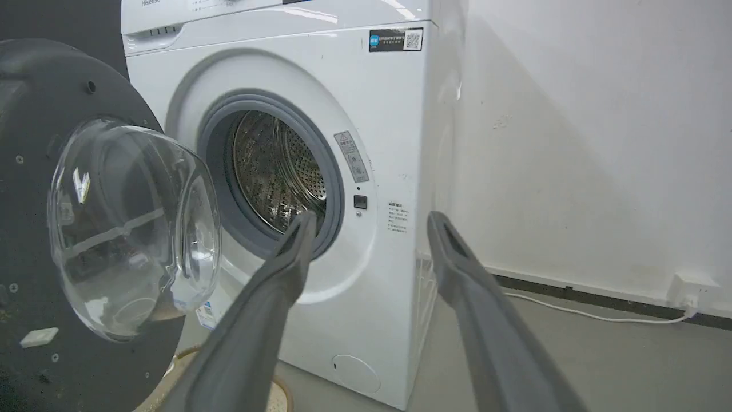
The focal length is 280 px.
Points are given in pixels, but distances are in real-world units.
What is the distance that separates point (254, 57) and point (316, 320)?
491mm

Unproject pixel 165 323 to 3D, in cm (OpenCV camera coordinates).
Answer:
(-30.4, 18.5, 41.6)

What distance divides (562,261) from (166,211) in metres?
1.006

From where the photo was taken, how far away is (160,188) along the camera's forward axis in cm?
36.8

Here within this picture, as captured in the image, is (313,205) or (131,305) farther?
(313,205)

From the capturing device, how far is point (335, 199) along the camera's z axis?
1.531 feet

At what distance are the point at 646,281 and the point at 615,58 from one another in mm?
623

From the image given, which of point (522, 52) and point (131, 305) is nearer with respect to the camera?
point (131, 305)

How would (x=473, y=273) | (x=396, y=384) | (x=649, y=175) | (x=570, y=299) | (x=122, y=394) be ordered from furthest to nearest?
1. (x=570, y=299)
2. (x=649, y=175)
3. (x=396, y=384)
4. (x=122, y=394)
5. (x=473, y=273)

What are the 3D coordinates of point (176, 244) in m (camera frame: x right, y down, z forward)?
(-0.262, 0.059, 0.385)

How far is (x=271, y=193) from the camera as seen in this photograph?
0.763m

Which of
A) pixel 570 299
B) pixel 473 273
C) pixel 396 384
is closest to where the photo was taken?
pixel 473 273

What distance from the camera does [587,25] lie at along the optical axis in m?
0.637

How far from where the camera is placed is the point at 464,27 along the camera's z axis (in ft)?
2.150

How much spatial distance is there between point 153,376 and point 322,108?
0.455m

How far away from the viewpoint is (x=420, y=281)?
0.479 metres

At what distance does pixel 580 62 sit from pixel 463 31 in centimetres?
30.7

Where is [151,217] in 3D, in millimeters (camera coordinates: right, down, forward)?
(-274, 20, 353)

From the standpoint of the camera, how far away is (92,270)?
286 mm

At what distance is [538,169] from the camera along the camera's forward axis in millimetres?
785

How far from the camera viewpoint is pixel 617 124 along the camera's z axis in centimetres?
67.9

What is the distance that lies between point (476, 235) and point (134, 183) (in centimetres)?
88.6

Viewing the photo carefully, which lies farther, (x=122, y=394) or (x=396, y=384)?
(x=396, y=384)
